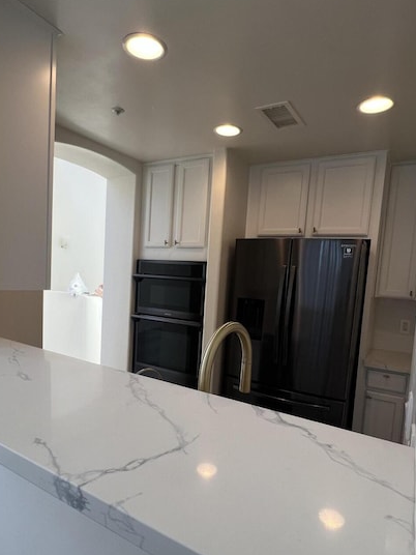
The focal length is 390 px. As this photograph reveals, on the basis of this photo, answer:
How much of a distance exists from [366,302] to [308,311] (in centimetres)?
44

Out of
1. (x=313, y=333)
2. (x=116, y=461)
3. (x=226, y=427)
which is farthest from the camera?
(x=313, y=333)

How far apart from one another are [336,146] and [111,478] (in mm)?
2691

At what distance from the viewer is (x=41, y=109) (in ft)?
4.69

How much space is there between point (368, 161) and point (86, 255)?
3702 mm

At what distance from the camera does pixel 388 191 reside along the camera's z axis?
297cm

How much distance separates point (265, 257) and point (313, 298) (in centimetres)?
45

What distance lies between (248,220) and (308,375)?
135cm

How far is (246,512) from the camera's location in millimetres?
468

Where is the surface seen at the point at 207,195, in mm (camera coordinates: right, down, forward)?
(-14, -610, 3017)

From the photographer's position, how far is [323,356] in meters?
2.54

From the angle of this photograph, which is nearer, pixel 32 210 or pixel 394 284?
pixel 32 210

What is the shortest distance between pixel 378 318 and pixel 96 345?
286 cm

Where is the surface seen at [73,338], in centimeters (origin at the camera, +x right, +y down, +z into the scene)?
(-153, 70, 426)

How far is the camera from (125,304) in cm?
326

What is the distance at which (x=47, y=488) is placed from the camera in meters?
0.51

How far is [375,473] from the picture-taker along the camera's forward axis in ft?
1.92

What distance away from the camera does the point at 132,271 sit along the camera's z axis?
3.26 metres

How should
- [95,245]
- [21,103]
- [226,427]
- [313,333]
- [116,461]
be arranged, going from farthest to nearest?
1. [95,245]
2. [313,333]
3. [21,103]
4. [226,427]
5. [116,461]

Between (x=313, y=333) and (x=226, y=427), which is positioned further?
(x=313, y=333)

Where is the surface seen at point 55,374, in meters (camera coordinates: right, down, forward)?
(-0.38, 0.25, 0.93)

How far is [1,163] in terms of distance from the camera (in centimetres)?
130

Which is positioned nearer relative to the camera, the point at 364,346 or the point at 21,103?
the point at 21,103
